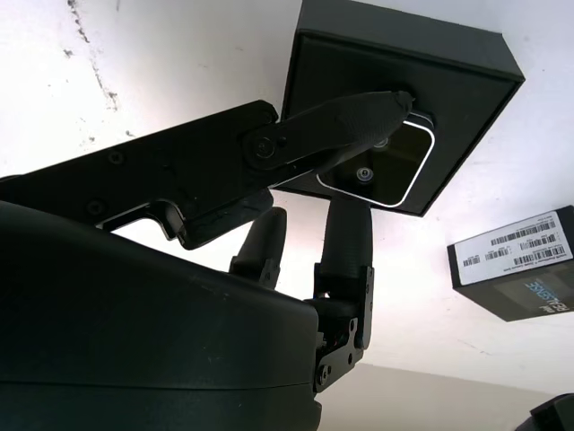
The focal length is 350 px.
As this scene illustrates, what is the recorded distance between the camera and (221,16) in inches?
6.35

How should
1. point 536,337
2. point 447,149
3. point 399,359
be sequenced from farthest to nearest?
point 399,359 > point 536,337 > point 447,149

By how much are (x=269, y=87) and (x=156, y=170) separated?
0.128m

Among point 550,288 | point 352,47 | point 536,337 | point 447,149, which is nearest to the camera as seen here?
point 352,47

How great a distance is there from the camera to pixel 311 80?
5.44 inches

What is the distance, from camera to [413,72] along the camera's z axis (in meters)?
0.130

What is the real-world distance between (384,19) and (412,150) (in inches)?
2.15

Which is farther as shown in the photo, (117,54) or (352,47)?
(117,54)

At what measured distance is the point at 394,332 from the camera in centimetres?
49.6

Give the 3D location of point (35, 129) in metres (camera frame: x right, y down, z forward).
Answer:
(-0.178, -0.059, 0.239)

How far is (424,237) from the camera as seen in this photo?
0.288m

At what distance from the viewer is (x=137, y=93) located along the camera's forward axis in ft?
0.668

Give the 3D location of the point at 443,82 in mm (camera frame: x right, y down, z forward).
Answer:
(56, -50, 132)

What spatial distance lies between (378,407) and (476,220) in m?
0.703

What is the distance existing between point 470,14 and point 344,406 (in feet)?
2.771

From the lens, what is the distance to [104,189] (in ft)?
0.237

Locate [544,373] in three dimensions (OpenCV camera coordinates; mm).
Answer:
(408, 257, 569)

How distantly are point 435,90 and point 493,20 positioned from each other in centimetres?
4.7

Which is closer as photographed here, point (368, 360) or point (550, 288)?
point (550, 288)

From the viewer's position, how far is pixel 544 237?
23.6cm

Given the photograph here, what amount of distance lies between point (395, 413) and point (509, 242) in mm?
746

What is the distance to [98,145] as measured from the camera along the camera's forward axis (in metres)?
0.246

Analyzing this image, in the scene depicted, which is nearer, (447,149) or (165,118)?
(447,149)
